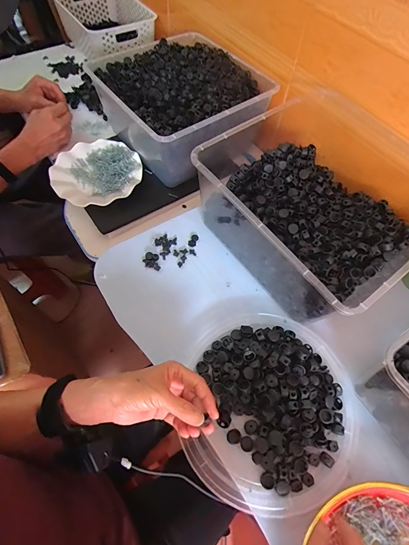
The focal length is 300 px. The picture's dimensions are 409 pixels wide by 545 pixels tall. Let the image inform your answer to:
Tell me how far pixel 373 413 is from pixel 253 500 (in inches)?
7.39

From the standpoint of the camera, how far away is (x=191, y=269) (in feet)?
1.612

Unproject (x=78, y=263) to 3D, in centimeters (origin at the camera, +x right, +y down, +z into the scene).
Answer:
(-49.2, -3.4, 116.0)

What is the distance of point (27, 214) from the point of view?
0.822 m

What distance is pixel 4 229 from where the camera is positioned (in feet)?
2.570

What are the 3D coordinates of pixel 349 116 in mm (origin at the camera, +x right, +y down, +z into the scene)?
(248, -267, 511)

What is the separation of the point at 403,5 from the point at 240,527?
3.868 feet

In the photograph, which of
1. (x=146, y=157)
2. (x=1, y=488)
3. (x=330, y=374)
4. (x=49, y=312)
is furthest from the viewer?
(x=49, y=312)

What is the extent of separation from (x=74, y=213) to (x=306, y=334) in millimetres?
478

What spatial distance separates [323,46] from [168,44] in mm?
347

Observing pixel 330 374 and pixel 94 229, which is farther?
pixel 94 229

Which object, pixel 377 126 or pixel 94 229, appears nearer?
pixel 377 126

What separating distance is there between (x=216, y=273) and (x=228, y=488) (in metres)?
0.290

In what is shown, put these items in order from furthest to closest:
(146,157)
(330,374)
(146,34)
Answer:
(146,34)
(146,157)
(330,374)

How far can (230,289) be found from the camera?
1.573 ft

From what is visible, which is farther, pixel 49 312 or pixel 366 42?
pixel 49 312

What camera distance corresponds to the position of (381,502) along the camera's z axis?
35.1 centimetres

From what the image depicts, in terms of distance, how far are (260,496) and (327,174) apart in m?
0.515

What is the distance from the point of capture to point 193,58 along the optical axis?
2.103 ft

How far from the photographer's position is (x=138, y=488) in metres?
0.543

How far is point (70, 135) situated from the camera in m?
0.674

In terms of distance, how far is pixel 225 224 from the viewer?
518 millimetres

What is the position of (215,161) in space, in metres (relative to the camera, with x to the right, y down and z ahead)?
(0.025, -0.241, 0.646)
